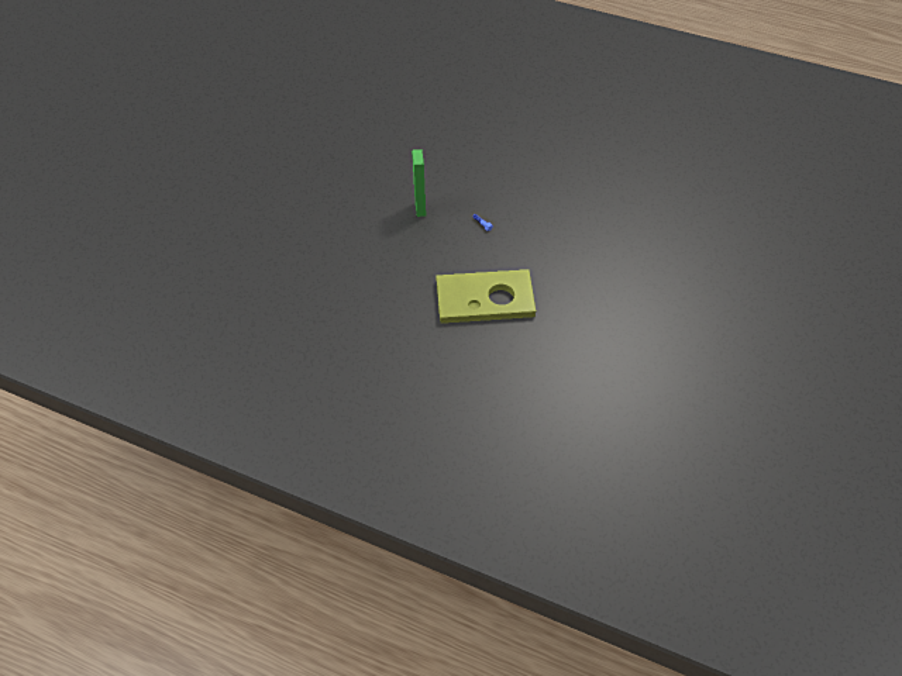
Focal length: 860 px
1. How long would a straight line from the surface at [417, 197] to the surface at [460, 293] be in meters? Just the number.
0.10
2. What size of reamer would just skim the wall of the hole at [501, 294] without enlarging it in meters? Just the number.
0.02
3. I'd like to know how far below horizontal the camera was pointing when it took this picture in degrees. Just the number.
55
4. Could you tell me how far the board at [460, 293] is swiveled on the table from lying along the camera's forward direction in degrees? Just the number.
86
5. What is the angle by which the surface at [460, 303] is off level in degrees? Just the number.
1
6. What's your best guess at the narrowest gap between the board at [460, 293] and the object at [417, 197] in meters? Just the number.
0.07
